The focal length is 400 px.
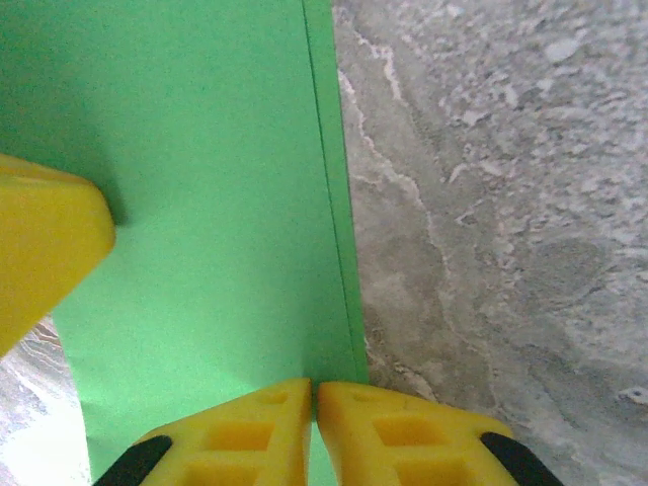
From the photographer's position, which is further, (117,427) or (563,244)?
(117,427)

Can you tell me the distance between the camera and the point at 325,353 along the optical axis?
0.280 ft

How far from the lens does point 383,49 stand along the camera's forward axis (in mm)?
60

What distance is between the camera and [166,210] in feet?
0.284

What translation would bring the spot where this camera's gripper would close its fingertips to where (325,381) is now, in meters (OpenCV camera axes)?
(-0.001, -0.005, -0.005)

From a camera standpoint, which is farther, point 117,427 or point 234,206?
point 117,427

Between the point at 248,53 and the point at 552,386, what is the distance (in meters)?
0.079

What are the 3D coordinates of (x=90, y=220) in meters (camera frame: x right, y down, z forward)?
(-0.050, -0.005, 0.084)

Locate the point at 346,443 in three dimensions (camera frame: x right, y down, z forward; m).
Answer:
(0.004, 0.035, 0.068)

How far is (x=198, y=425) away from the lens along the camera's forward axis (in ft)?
0.221

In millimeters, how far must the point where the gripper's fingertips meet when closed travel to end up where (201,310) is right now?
36

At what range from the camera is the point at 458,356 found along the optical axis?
0.075m

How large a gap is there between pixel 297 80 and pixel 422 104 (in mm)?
21

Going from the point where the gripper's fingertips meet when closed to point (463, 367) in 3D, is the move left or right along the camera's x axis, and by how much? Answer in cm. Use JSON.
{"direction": "right", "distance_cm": 2.5}

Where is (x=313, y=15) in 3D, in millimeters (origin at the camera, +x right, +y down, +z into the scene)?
(-2, -36, 62)

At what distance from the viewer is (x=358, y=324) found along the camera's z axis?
80mm

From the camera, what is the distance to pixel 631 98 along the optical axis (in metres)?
0.051

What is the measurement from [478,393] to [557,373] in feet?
0.048

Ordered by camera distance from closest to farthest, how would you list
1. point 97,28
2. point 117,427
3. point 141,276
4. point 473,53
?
point 473,53
point 97,28
point 141,276
point 117,427

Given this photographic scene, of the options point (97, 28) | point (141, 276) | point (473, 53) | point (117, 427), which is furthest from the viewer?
point (117, 427)

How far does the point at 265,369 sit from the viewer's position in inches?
3.67

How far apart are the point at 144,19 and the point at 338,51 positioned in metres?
0.038

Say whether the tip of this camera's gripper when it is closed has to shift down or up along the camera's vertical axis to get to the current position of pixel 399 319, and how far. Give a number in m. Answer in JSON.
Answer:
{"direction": "up", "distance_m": 0.021}

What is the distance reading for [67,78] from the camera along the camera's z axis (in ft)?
0.272

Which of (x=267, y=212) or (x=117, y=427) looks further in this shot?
(x=117, y=427)

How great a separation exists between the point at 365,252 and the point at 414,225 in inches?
0.43
